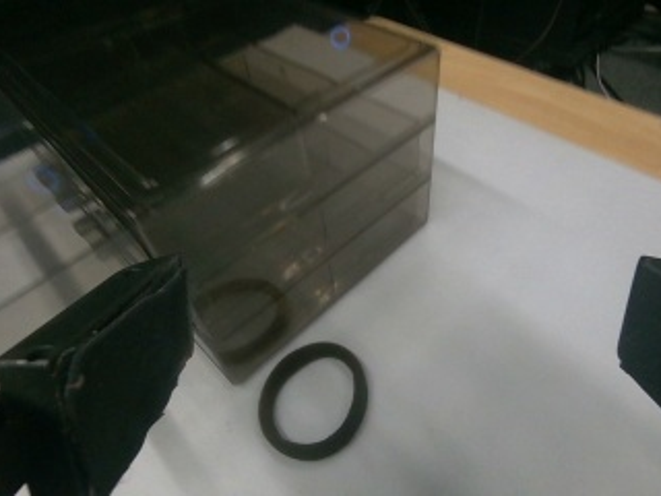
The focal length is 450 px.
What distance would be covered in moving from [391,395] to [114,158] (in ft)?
0.454

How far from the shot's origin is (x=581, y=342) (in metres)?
0.194

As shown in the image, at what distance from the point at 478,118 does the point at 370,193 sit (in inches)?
6.31

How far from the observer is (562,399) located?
0.179 meters

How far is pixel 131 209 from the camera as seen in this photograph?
0.417ft

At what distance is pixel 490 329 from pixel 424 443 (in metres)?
0.061

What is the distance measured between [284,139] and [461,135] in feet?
0.628

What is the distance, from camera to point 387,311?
0.218 metres

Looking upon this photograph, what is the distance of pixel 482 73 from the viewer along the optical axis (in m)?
0.390

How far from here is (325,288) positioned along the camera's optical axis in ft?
0.687

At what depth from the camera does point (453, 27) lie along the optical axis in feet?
4.215

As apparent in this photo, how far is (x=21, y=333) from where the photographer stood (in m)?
0.236

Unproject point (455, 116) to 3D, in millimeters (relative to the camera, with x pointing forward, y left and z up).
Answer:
(316, -90, 94)

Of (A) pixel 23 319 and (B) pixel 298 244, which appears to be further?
(A) pixel 23 319

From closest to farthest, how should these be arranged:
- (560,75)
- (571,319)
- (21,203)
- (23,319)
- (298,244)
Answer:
(298,244)
(571,319)
(23,319)
(21,203)
(560,75)

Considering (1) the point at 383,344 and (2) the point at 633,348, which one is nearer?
(2) the point at 633,348

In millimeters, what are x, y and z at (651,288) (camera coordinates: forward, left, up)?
(78, -59, -7)

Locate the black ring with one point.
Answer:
(315,399)
